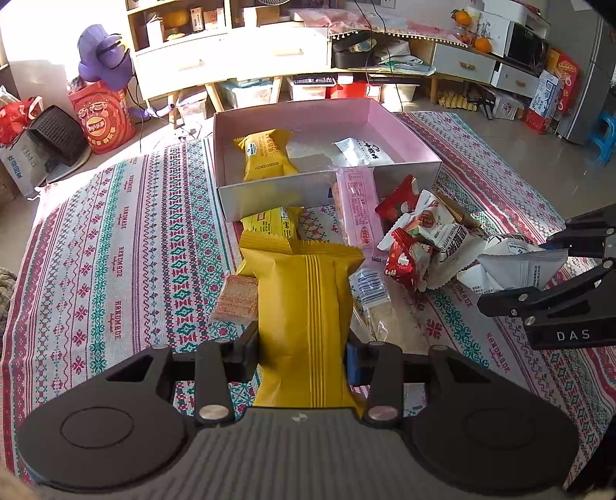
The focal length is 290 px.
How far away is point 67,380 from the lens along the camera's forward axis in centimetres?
18.2

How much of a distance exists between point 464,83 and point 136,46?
1.72 m

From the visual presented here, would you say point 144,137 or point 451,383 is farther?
point 144,137

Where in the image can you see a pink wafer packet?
[356,208]

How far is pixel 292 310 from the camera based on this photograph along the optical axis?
12.8cm

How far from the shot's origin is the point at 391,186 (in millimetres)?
303

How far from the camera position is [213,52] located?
0.84 metres

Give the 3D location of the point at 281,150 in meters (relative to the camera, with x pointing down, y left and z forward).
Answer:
(-0.127, 0.020, 0.306)

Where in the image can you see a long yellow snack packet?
[304, 315]

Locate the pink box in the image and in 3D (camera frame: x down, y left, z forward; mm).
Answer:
[270, 192], at (-69, 29, 274)

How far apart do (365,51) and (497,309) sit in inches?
48.47

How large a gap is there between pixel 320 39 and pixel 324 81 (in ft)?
0.68

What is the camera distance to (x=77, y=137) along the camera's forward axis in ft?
3.13

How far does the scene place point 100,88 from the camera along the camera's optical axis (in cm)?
80.1

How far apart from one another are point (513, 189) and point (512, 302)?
0.31 m

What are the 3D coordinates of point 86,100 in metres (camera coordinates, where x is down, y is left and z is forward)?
(-0.688, 0.899, 0.810)

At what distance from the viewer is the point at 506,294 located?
15.4 cm

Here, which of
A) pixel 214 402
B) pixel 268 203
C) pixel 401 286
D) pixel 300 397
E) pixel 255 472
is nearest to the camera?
pixel 255 472

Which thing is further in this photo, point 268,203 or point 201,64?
point 201,64

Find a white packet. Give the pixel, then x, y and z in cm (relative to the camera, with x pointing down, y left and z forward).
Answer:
(364,152), at (-14.0, -8.2, 33.8)

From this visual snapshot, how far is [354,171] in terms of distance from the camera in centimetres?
25.2
